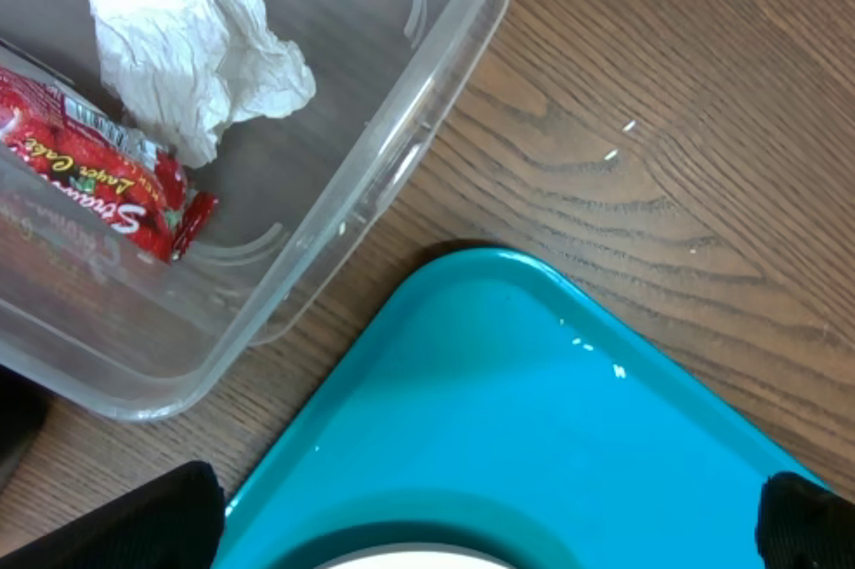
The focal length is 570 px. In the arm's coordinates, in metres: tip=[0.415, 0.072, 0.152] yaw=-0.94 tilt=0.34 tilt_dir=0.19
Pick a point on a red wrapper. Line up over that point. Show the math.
Red wrapper: pixel (96, 156)
Spot straight below the gripper: (436, 320)
Error right in the image: about -0.117 m
Error up in the image: about 0.065 m
Image right, in the arm's axes = (cos(yaw), sin(yaw)) = (cos(-0.94), sin(-0.94)) = (0.590, -0.808)
Image up, in the arm's axes = (-sin(yaw), cos(yaw)) = (0.808, 0.590)
Move = error right * image right + error up * image up = -0.117 * (0.590, -0.808) + 0.065 * (0.808, 0.590) = (-0.017, 0.133) m
New position = tip + move = (0.415, 0.072) + (-0.017, 0.133) = (0.398, 0.205) m
Length of the move = sqrt((-0.017)^2 + 0.133^2) = 0.134 m
Lined up already (within 0.02 m)? 0.134 >= 0.02, so no
